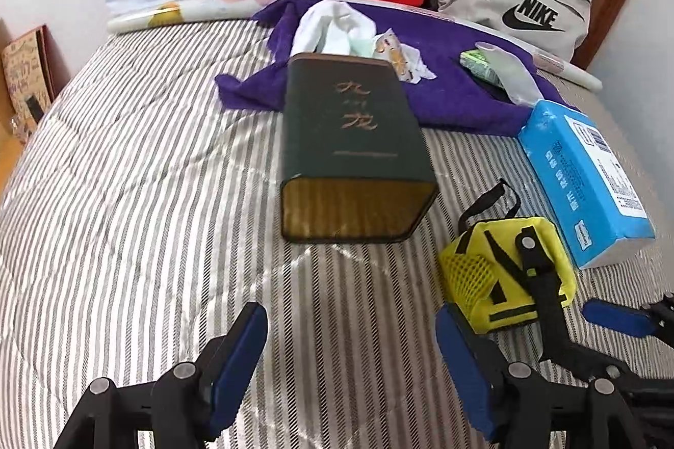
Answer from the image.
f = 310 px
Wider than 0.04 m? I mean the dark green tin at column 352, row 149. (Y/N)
Y.
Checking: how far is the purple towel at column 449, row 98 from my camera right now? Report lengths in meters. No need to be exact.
0.25 m.
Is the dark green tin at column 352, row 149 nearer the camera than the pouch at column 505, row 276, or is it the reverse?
The dark green tin.
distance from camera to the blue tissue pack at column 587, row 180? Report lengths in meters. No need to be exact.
0.20 m.
